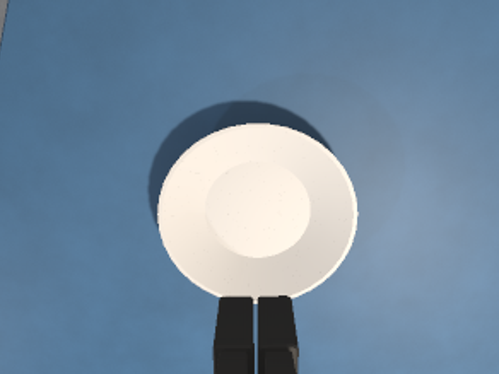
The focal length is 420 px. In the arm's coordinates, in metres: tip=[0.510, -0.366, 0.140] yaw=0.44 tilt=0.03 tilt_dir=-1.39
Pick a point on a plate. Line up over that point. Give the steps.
Plate: at (257, 212)
Going straight down, the gripper lands at: (256, 140)
Gap right in the picture ≈ 0.000 m
Gap up in the picture ≈ -0.061 m
Picture right, in the arm's axes = (cos(yaw), sin(yaw)) = (cos(0.44), sin(0.44)) = (0.905, 0.426)
Picture up, in the arm's axes = (-sin(yaw), cos(yaw)) = (-0.426, 0.905)
Move = gap right × picture right + gap up × picture up = 0.000 × (0.905, 0.426) + (-0.061) × (-0.426, 0.905) = (0.026, -0.055) m
Goal = tip + move = (0.510, -0.366) + (0.026, -0.055) = (0.536, -0.421) m
Length of the move = √(0.026² + (-0.055)²) = 0.061 m
Lined up before the move (within 0.02 m)? 0.061 ≥ 0.02, so no
